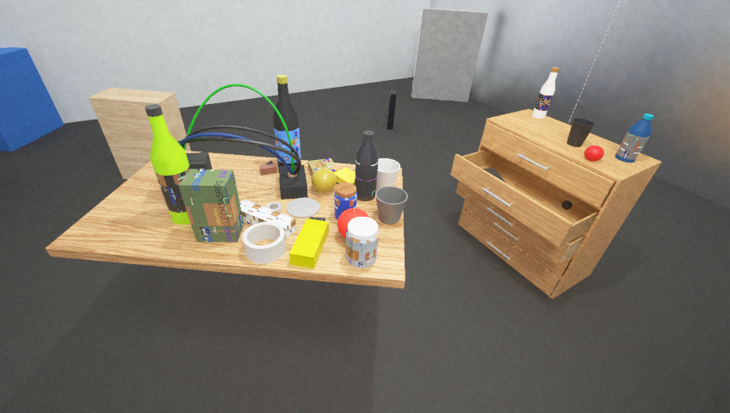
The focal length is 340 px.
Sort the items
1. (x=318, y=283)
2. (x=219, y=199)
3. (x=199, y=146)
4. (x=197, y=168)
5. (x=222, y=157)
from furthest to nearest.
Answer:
1. (x=199, y=146)
2. (x=318, y=283)
3. (x=222, y=157)
4. (x=197, y=168)
5. (x=219, y=199)

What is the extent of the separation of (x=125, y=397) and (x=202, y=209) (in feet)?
2.86

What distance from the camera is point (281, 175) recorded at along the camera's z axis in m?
1.03

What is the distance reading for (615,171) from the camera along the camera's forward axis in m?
1.28

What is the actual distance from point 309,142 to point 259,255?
84.01 inches

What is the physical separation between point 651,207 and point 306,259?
2533 millimetres

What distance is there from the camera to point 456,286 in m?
1.64

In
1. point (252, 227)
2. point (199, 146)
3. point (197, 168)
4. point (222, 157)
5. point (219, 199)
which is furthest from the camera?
point (199, 146)

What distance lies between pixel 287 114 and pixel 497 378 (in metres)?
1.20

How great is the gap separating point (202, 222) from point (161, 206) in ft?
0.76

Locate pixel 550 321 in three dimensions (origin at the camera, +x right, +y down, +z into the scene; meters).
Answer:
(0.816, 0.506, 1.511)

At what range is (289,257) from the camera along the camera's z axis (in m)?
0.79

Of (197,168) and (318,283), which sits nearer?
(197,168)

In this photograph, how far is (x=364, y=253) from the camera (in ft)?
2.52

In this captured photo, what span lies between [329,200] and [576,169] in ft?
3.26

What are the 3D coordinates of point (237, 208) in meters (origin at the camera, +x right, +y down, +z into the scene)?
(-0.314, 0.005, 0.843)

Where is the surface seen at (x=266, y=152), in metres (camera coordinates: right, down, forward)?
(-0.754, -0.411, 2.627)

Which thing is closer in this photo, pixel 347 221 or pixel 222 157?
pixel 347 221

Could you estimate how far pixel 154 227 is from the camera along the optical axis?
880 mm

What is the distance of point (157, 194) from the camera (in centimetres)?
99.4

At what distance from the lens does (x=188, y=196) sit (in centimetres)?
76.4

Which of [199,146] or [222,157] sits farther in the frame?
[199,146]

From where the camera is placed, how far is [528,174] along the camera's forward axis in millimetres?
1693
